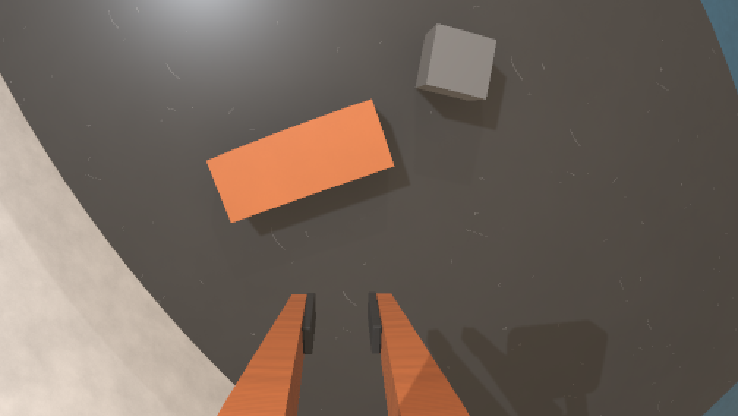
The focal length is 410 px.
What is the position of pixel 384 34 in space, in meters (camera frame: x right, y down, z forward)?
(0.010, -0.106, 0.234)

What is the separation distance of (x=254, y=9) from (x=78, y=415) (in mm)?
466

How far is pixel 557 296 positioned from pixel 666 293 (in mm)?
124

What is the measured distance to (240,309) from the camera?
0.887ft

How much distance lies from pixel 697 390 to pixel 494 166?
1.268 feet

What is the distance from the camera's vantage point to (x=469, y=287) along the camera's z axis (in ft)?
0.905

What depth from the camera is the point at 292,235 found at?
0.853ft

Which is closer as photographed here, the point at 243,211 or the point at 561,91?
the point at 243,211

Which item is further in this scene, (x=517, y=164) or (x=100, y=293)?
(x=100, y=293)

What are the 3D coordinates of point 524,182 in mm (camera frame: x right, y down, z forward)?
(105, -18, 260)

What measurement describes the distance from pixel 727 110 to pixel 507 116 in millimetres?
230

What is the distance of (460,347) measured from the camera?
0.287m

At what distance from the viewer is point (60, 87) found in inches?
8.85

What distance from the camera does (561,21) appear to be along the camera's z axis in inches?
9.30

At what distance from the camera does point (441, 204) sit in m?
0.261

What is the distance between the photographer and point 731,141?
0.263 metres

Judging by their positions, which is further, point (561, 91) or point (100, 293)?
point (100, 293)
